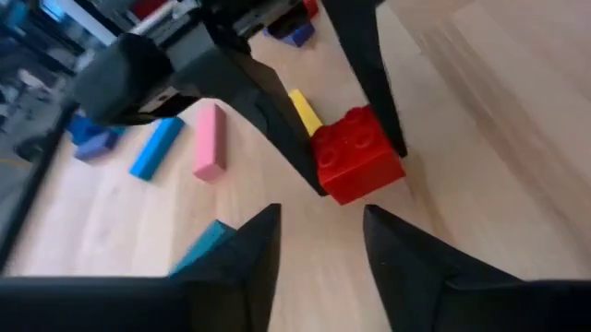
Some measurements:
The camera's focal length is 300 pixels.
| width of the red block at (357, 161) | 3.0 centimetres. |
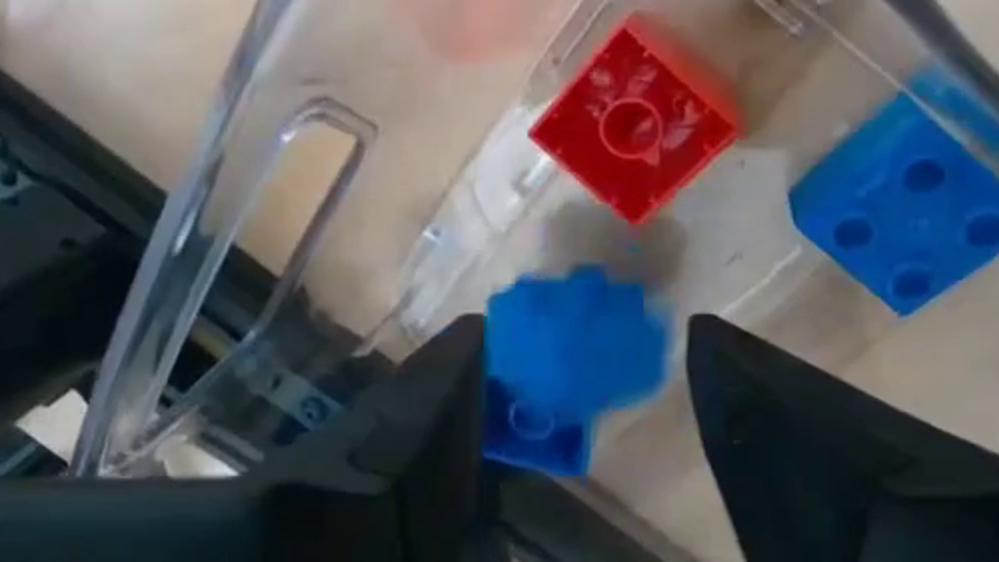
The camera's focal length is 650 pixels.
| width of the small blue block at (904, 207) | 3.6 centimetres. |
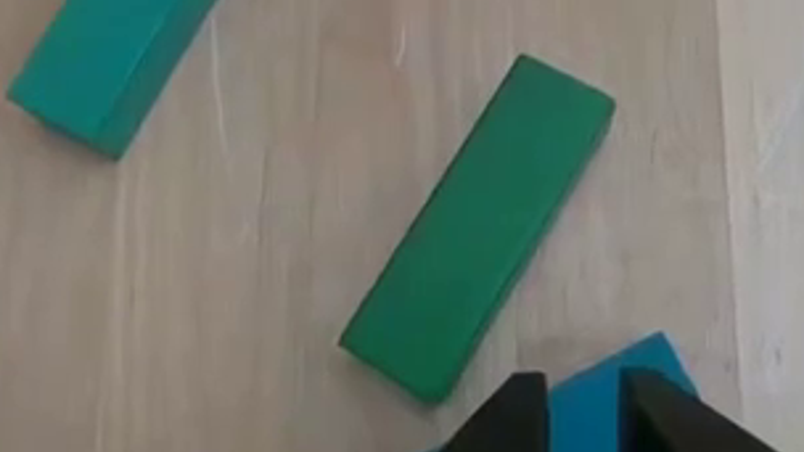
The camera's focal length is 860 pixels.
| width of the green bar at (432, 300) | 2.4 centimetres. |
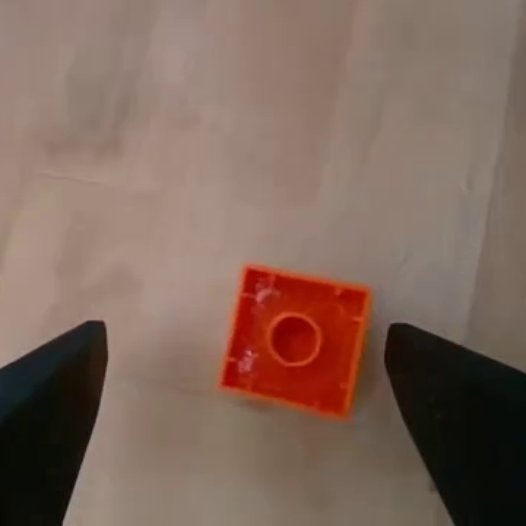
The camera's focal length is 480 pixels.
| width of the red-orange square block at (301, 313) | 3.1 centimetres. |
